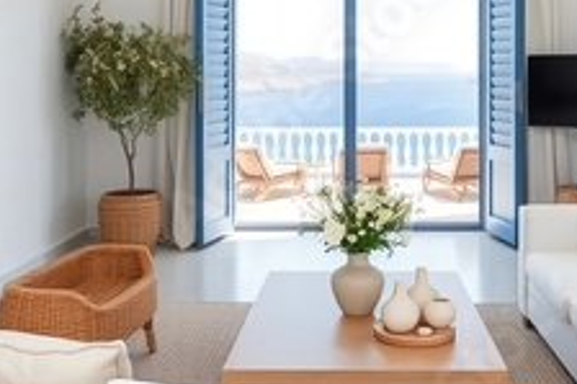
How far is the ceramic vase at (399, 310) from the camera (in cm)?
325.6
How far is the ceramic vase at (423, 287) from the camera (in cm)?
334.4
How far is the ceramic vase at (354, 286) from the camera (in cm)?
358.2
